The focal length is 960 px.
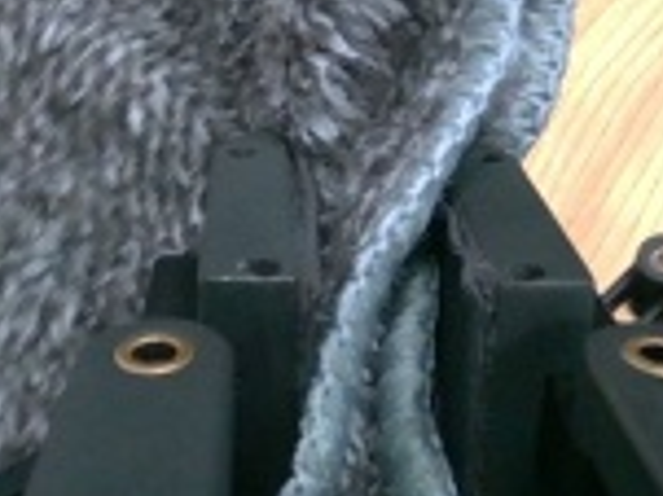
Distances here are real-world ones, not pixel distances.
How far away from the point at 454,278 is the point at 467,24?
0.112ft

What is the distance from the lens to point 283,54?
0.124 metres

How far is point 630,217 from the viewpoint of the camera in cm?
29.0

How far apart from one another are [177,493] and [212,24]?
0.096 m

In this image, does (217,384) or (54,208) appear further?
(54,208)

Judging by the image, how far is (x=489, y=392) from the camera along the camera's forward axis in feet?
0.282

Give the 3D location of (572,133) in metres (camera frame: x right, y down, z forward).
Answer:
(0.076, -0.036, 0.303)

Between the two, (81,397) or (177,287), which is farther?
(177,287)

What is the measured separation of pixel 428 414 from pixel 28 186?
0.089m

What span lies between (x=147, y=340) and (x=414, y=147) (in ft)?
0.127

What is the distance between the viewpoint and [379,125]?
0.374 feet

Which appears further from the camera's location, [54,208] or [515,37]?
[54,208]

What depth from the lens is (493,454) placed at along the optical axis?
0.087m

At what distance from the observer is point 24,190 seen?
0.510ft

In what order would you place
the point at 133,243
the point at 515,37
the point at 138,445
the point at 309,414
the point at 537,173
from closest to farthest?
the point at 138,445 < the point at 309,414 < the point at 515,37 < the point at 133,243 < the point at 537,173

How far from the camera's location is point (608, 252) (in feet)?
0.918

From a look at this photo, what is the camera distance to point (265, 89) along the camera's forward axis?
0.127m

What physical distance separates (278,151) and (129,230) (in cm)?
4.3

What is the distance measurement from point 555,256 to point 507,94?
0.034m

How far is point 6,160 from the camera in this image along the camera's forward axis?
0.159 meters

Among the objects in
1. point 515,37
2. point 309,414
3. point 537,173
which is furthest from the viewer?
point 537,173

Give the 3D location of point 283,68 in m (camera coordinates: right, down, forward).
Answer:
(-0.006, -0.023, 0.124)

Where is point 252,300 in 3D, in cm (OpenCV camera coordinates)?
(-0.7, 0.5, 8.5)
